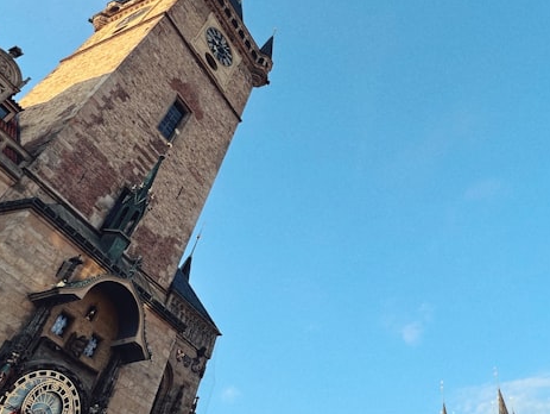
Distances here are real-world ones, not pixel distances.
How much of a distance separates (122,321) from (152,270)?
4336 millimetres

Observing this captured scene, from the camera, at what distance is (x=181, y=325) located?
55.8 feet

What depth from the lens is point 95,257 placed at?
14.7 meters

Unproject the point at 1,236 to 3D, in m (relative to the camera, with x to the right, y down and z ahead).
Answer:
(-5.69, 0.60, 12.69)

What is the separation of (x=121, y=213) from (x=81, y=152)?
6.86 feet

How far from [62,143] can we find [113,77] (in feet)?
11.2

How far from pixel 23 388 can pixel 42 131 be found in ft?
26.7

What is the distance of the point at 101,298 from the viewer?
1419cm

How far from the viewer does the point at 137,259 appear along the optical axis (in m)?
17.3

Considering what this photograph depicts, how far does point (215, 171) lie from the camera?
22.7 m

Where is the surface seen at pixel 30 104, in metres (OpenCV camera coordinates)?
(-8.46, -3.71, 20.76)

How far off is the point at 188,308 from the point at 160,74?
8784 mm

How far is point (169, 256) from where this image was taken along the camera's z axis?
19.5m

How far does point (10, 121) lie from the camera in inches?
644

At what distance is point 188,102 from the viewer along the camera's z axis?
21.9 m

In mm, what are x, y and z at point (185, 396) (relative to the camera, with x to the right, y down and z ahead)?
(-2729, 6199, 18317)

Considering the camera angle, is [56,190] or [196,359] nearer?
[56,190]

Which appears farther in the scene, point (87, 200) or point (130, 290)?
point (87, 200)

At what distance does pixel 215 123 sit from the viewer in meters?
23.3

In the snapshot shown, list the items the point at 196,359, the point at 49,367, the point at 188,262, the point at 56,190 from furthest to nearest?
the point at 188,262
the point at 196,359
the point at 56,190
the point at 49,367

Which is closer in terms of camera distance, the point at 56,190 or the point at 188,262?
the point at 56,190

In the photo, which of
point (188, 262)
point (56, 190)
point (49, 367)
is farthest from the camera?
point (188, 262)

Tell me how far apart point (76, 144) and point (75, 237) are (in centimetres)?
357
